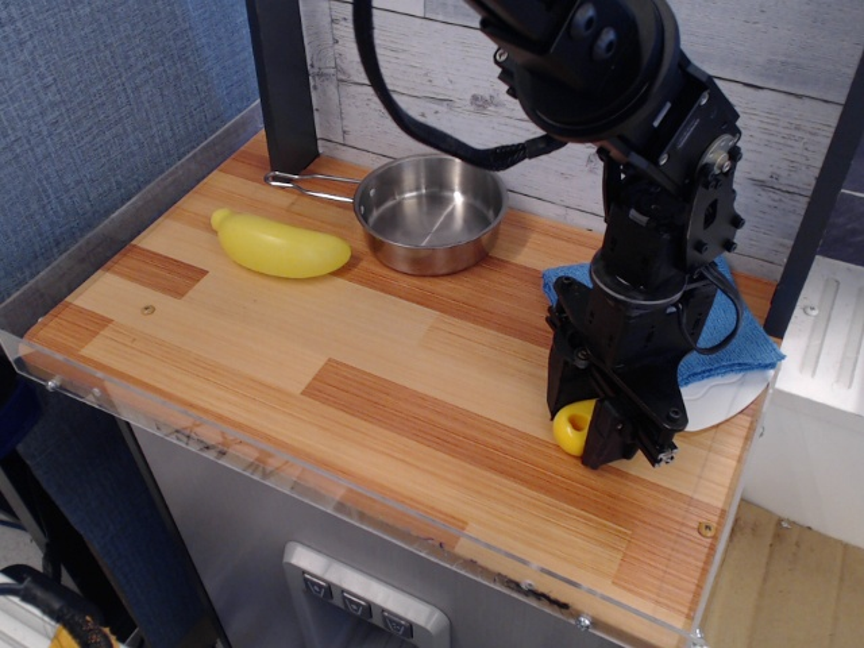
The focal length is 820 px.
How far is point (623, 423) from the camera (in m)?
0.368
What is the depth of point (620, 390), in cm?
38.2
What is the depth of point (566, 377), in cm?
41.2
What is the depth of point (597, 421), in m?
0.381
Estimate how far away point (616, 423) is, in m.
0.367
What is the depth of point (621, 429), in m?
0.371
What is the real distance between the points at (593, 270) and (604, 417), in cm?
7.2
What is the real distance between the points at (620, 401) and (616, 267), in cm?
6.7
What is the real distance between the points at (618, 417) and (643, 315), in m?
0.050
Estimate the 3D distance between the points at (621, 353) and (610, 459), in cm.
7.1
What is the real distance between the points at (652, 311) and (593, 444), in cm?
7.9
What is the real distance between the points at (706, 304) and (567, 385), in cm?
8.8
